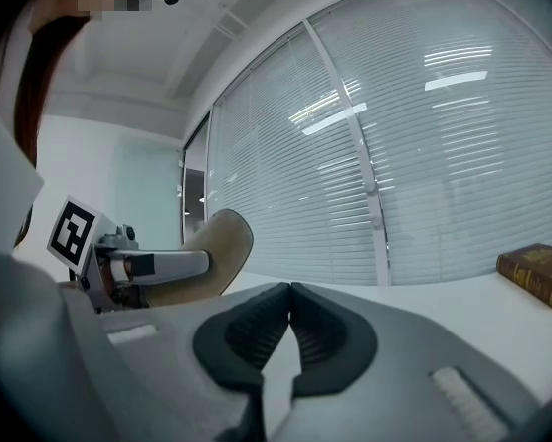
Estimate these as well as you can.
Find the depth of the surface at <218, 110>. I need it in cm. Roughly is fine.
109 cm
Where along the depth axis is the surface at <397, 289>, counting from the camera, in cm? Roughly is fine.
29 cm
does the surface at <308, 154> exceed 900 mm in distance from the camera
nope
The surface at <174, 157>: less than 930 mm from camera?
nope
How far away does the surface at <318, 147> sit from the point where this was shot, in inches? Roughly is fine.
19 in
